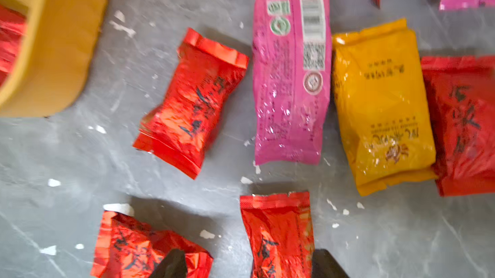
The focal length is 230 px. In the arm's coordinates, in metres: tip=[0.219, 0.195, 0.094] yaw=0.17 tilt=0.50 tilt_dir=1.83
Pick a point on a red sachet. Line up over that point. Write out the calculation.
Red sachet: pixel (277, 236)
Where the gripper would land: (250, 207)
Offset right in the picture: about 0.020 m
Offset up in the picture: about -0.017 m
Picture right, in the arm's axes = (cos(yaw), sin(yaw)) = (cos(0.17), sin(0.17)) = (0.986, 0.169)
Picture up, in the arm's axes = (-sin(yaw), cos(yaw)) = (-0.169, 0.986)
Move = offset right * picture right + offset up * picture up = 0.020 * (0.986, 0.169) + (-0.017) * (-0.169, 0.986) = (0.023, -0.013) m
Target = tip + move = (0.219, 0.195) + (0.023, -0.013) = (0.242, 0.182) m
Distance to move = sqrt(0.023^2 + (-0.013)^2) = 0.026 m
Already lined up (within 0.02 m)? 0.026 >= 0.02, so no
